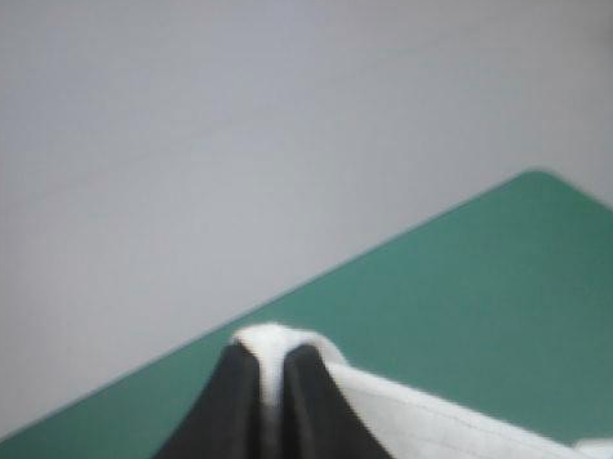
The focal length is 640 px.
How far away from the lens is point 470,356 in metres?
0.616

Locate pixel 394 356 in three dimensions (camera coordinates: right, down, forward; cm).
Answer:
(8.4, 12.2, 62.0)

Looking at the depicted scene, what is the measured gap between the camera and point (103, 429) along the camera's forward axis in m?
0.590

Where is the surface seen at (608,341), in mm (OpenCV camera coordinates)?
(281, 104, 621)

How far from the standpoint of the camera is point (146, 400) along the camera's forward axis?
612 mm

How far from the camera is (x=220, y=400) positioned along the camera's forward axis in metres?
0.094

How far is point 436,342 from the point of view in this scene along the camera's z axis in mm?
630

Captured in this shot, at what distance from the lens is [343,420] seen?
3.53 inches

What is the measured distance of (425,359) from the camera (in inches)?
24.27

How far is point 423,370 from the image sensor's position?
607 millimetres

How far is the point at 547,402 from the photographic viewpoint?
1.891ft

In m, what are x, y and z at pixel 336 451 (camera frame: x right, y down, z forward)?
(0.004, 0.028, 0.081)
